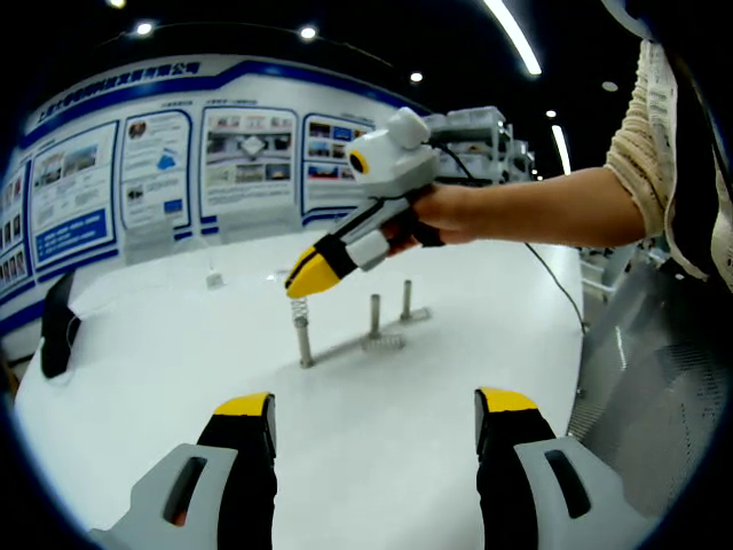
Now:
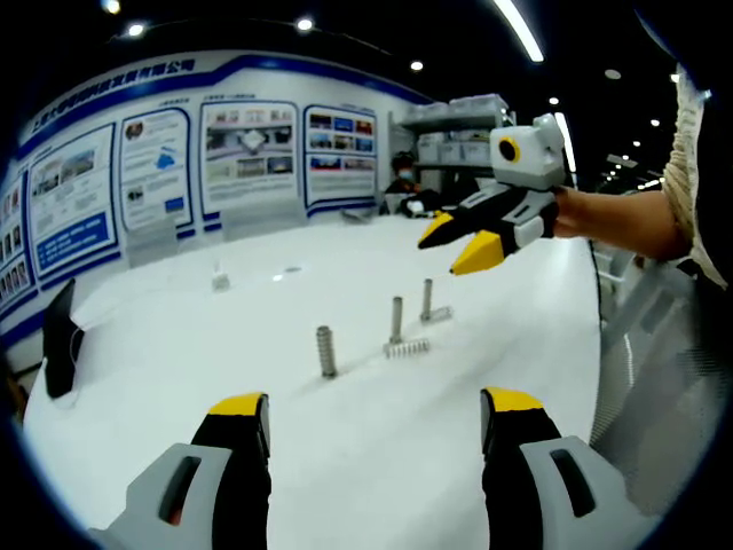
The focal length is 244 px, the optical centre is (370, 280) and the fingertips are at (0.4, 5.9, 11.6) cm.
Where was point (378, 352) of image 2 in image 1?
[355, 346]
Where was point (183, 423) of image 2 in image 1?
[173, 409]
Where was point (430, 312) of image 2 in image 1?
[409, 312]
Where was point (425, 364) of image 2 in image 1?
[399, 359]
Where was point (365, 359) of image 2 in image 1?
[342, 351]
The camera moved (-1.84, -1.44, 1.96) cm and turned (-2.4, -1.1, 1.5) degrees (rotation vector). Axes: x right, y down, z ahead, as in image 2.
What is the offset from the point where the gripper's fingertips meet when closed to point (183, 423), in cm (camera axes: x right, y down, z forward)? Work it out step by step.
Same point in image 1: (173, 409)
Lens distortion: too large to triangulate
Depth by eye ≈ 14.9 cm
Right of the camera ≈ -17.6 cm
Down from the camera ≈ 13.5 cm
Offset = (right, down, depth) − fingertips = (-17.6, 13.5, 14.9) − (0.4, 5.9, 11.6) = (-18.0, 7.6, 3.3) cm
Between the fingers? no
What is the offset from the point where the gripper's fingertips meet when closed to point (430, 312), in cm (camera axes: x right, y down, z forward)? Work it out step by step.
Same point in image 1: (409, 312)
Lens distortion: small
Corrected for the turn = (409, 312) rotated by (2.4, 1.1, -1.5) degrees = (414, 301)
Parallax in x = 414 − 430 = -16 px
Pixels from centre = 414 − 370 = 44 px
Depth = (focal length × move right − pixels from centre × move ahead) / parallax = (244 × (-1.84) − 44 × 1.96) / (-16) = (-448.96 − 86.24) / (-16) = -535.2 / (-16) = 33.5 cm
Right of the camera ≈ 8.5 cm
Down from the camera ≈ 4.4 cm
Offset = (right, down, depth) − fingertips = (8.5, 4.4, 33.5) − (0.4, 5.9, 11.6) = (8.1, -1.5, 21.9) cm
Between the fingers? no
